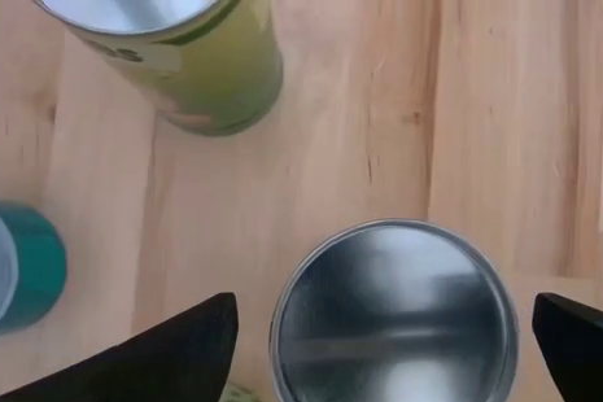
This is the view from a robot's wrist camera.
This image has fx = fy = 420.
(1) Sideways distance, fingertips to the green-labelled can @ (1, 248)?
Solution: 15.3 cm left
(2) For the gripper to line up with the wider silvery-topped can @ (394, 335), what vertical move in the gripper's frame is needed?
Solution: 0.9 cm down
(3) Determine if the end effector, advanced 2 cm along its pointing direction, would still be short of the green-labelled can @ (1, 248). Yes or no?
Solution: Yes
